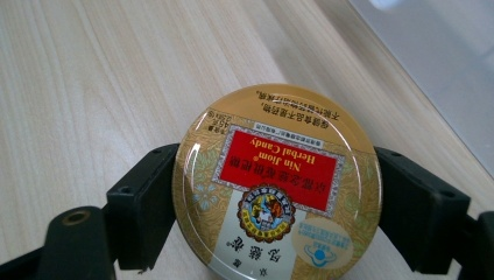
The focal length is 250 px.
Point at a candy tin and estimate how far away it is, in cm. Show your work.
Location: (276, 176)
Edges: (174, 181), (379, 181)
Span in the image = 379 - 174 = 205 px
Physical span ≈ 6.4 cm
Depth = focal length * physical span / span in the image = 250 * 6.4 / 205 = 7.8 cm
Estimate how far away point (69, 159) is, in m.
0.130
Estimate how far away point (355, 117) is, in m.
0.135
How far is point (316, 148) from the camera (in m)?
0.080
